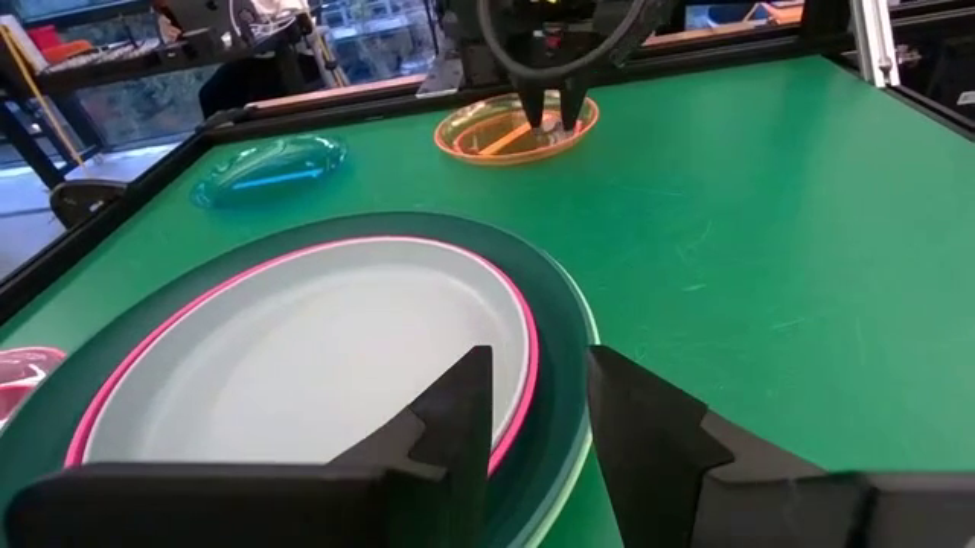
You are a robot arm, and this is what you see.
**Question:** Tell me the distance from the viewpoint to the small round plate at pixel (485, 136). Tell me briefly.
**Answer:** The camera is 50.0 centimeters from the small round plate at pixel (485, 136).

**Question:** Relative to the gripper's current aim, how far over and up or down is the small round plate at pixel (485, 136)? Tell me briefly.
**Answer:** Move 1.9 centimeters left and 2.1 centimeters up.

